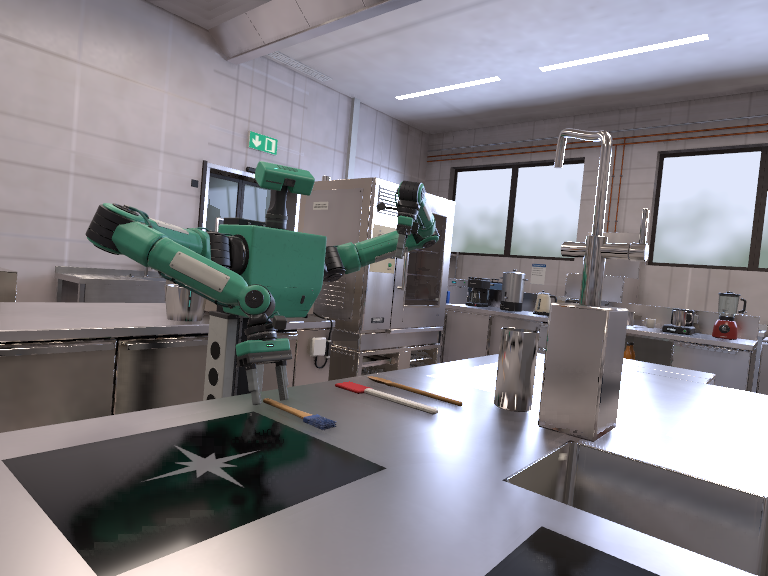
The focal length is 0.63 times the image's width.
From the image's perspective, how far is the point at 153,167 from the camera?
16.419ft

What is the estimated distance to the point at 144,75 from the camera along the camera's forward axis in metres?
4.86

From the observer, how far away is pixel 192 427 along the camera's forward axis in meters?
0.87

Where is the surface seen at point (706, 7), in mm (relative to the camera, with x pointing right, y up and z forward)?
(2681, 2332, 4084)

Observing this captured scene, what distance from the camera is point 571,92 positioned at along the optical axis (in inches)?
241.12

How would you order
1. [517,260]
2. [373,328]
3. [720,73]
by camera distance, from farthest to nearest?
[517,260], [720,73], [373,328]

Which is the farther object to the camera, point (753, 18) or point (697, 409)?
point (753, 18)

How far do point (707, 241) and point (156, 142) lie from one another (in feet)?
21.07

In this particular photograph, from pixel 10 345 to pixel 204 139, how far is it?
4.25m

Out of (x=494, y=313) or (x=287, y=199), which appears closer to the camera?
(x=494, y=313)

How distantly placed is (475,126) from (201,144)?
4.37 meters

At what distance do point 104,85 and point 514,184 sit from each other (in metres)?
5.56

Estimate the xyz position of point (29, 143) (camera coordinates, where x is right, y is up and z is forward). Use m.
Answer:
(-3.028, 1.234, 4.195)

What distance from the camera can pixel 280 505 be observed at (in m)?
0.62

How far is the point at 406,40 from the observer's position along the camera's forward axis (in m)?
5.14

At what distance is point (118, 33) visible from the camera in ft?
15.23

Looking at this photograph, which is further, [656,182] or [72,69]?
[656,182]

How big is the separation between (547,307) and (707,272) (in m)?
2.48

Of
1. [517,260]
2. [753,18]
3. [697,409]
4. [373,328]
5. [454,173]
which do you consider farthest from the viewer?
[454,173]

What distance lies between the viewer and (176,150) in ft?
16.96

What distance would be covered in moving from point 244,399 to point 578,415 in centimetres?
70.3

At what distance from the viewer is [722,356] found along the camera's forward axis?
370.6cm

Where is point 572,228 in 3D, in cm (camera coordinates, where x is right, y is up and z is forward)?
(271.2, 85.6, 706.6)
